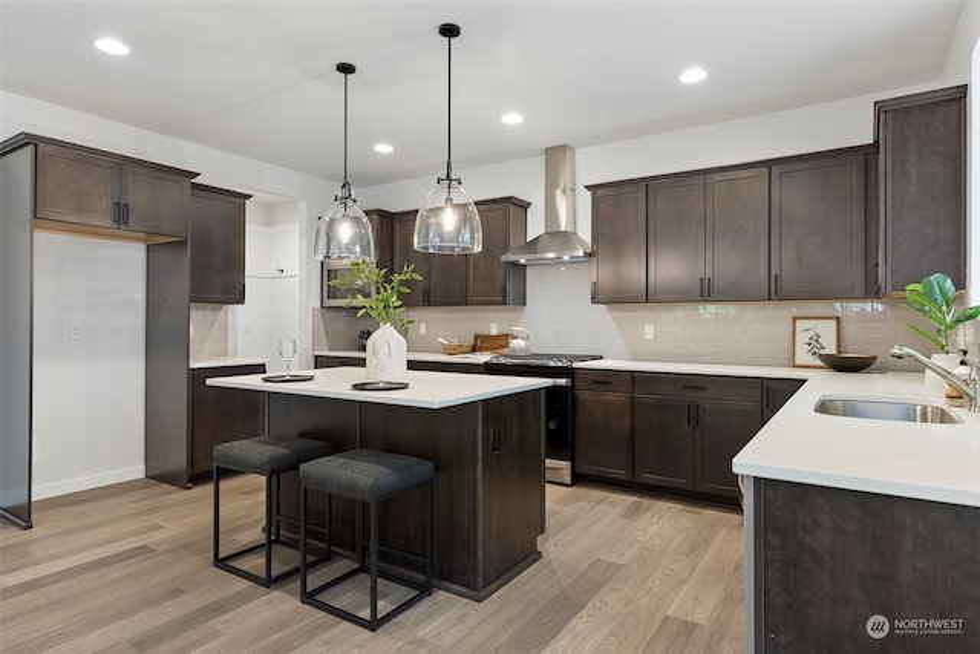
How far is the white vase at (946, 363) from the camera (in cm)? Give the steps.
Opposite edges: (943, 353), (943, 395)
Real size ≈ 19.1 cm
Apparent size = 395 - 353 = 42 px
Focal length ≈ 570 px
Distance = focal length × real size / apparent size = 570 × 19.1 / 42 = 259.2 cm
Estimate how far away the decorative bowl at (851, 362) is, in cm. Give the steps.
Opposite edges: (817, 356), (876, 359)
Real size ≈ 37.9 cm
Apparent size = √((876 - 817)² + (359 - 356)²) = 59 px
Distance = focal length × real size / apparent size = 570 × 37.9 / 59 = 366.2 cm
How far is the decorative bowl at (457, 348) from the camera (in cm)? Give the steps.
Opposite edges: (438, 341), (473, 344)
Real size ≈ 32.8 cm
Apparent size = √((473 - 438)² + (344 - 341)²) = 35 px
Distance = focal length × real size / apparent size = 570 × 32.8 / 35 = 534.2 cm
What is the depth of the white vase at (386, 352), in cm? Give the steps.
Opposite edges: (386, 323), (386, 381)
Real size ≈ 30.1 cm
Apparent size = 381 - 323 = 58 px
Distance = focal length × real size / apparent size = 570 × 30.1 / 58 = 295.8 cm
